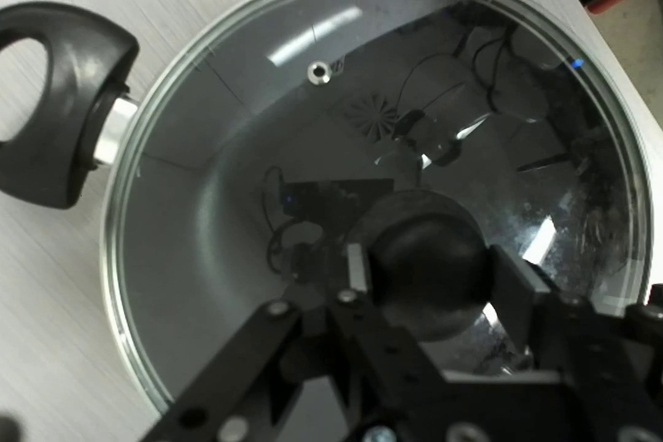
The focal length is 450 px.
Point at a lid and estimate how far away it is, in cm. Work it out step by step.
Location: (334, 105)
Endpoints: (107, 226), (625, 117)
Size in the image = √((625 - 107)² + (226 - 117)²) = 529 px
Real size ≈ 23.7 cm
Depth = focal length × real size / size in the image = 450 × 23.7 / 529 = 20.2 cm
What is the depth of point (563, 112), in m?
0.21
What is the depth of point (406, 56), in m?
0.20
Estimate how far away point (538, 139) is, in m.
0.21
